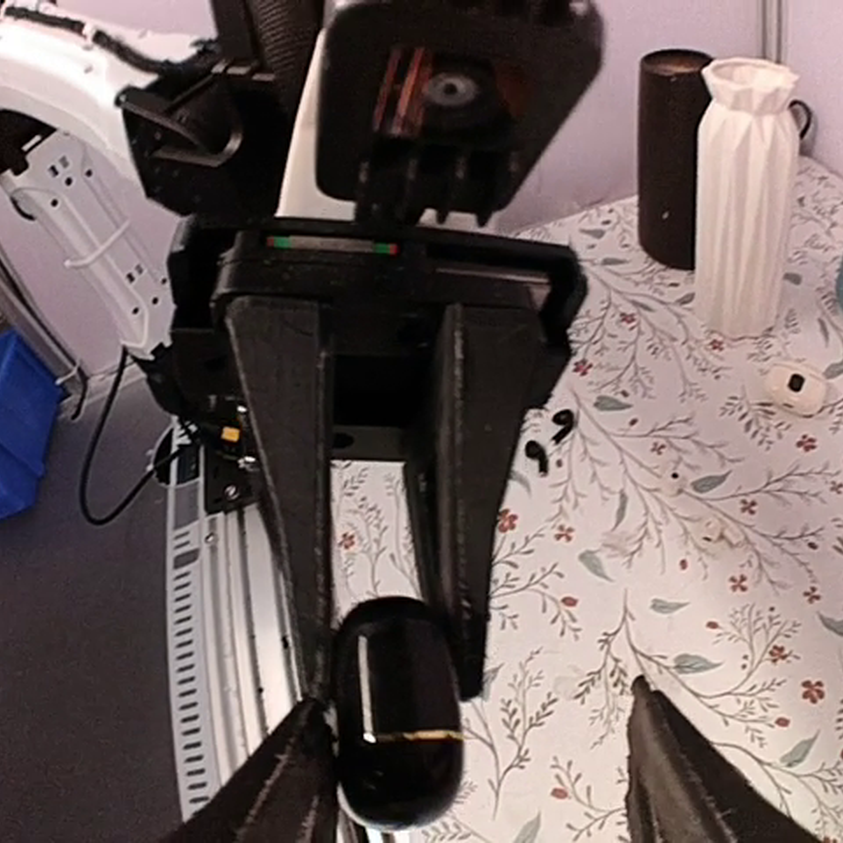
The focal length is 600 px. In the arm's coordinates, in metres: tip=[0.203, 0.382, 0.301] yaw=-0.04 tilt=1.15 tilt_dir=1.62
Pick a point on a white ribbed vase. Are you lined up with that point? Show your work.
White ribbed vase: at (749, 132)
Where the gripper would land if lowered vertically: (480, 724)
Error right in the image: about 0.187 m
Error up in the image: about 0.365 m
Image right, in the arm's axes = (cos(yaw), sin(yaw)) = (cos(-0.04), sin(-0.04)) = (0.999, -0.040)
Image up, in the arm's axes = (-sin(yaw), cos(yaw)) = (0.040, 0.999)
Move = error right * image right + error up * image up = 0.187 * (0.999, -0.040) + 0.365 * (0.040, 0.999) = (0.201, 0.357) m
Goal = tip + move = (0.203, 0.382) + (0.201, 0.357) = (0.404, 0.739) m
Distance to move = sqrt(0.201^2 + 0.357^2) = 0.410 m
Lined up (within 0.02 m)? 0.410 >= 0.02, so no
